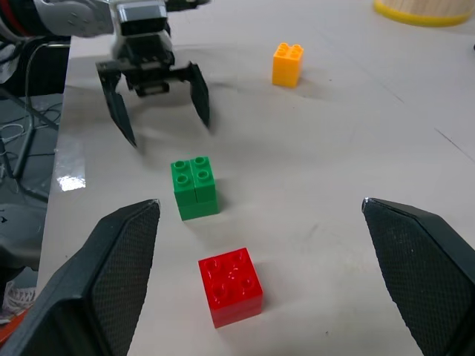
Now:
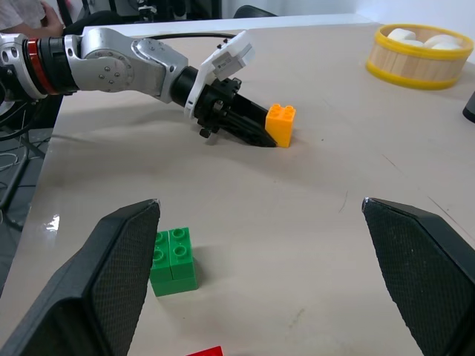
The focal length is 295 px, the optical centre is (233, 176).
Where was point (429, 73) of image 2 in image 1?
[440, 7]
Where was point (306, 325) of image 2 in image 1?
[321, 238]
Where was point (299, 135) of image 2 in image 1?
[307, 76]
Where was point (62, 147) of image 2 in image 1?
[77, 97]
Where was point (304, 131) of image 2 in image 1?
[312, 72]
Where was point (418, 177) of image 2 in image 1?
[425, 110]
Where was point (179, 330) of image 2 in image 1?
[205, 246]
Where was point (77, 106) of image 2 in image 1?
[84, 60]
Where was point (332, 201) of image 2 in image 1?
[342, 134]
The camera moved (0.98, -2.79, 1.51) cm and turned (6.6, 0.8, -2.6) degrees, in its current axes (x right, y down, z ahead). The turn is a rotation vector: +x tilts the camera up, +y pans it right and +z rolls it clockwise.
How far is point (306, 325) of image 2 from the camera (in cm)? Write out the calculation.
Same point in image 1: (321, 238)
Lens distortion: small
Without the rotation = (321, 238) rotated by (-6.6, -0.8, 2.6) degrees = (316, 278)
Parallax in y = 278 - 325 = -47 px
Pixels from centre = 278 - 176 = 102 px
Depth = (focal length * move down - pixels from centre * move ahead) / parallax = (295 * (-2.79) - 102 * 1.51) / (-47) = (-823.05 - 154.02) / (-47) = -977.07 / (-47) = 20.8 cm
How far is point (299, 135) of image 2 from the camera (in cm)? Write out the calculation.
Same point in image 1: (307, 76)
Lens distortion: small
Without the rotation = (307, 76) rotated by (-6.6, -0.8, 2.6) degrees = (304, 116)
Parallax in y = 116 - 135 = -19 px
Pixels from centre = 116 - 176 = -60 px
Depth = (focal length * move down - pixels from centre * move ahead) / parallax = (295 * (-2.79) - (-60) * 1.51) / (-19) = (-823.05 - (-90.6)) / (-19) = -732.45 / (-19) = 38.6 cm
